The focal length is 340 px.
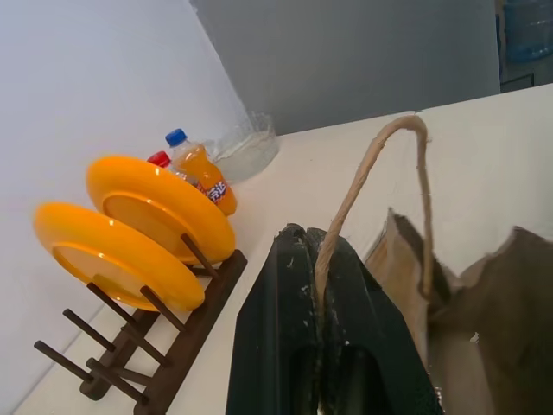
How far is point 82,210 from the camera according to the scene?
11.46 inches

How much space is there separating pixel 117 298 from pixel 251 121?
1.525 feet

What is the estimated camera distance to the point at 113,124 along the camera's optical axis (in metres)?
0.543

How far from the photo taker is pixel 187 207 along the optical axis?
0.341m

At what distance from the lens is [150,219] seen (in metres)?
0.363

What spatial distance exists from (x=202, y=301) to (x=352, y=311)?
13.06 inches

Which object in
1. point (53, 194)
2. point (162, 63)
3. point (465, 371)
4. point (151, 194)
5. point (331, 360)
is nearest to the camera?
point (331, 360)

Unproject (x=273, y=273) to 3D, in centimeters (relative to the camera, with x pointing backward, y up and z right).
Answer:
(-6.9, -1.3, 0.0)

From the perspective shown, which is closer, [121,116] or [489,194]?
[489,194]

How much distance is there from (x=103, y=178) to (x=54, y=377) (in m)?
0.305

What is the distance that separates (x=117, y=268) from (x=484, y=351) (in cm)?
29.8

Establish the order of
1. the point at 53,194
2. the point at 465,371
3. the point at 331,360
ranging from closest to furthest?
1. the point at 331,360
2. the point at 465,371
3. the point at 53,194

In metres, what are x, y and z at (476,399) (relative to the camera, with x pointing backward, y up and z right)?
(-0.213, -0.120, 0.127)

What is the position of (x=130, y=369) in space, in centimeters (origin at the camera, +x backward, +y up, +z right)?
(-38.9, -18.4, -16.7)

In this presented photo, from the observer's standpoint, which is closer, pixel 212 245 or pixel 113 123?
pixel 212 245

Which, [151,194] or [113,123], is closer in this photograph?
[151,194]

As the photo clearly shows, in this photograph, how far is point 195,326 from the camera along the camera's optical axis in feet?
1.227

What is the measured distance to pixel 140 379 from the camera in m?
0.361

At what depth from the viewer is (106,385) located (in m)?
0.394

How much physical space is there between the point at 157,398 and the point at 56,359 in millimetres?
122

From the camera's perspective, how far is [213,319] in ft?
1.292

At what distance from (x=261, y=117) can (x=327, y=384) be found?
0.673 m

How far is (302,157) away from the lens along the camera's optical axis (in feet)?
1.998
